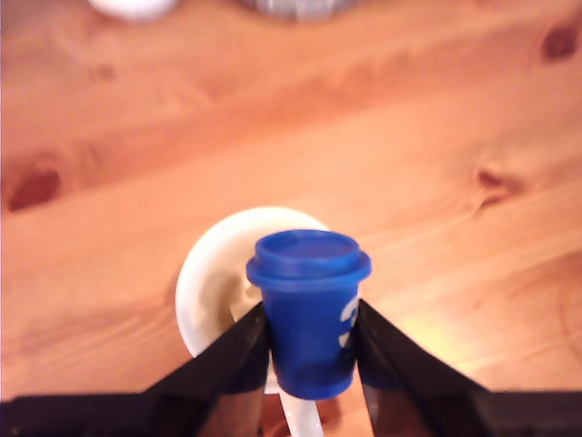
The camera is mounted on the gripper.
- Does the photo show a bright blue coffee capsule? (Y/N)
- Y
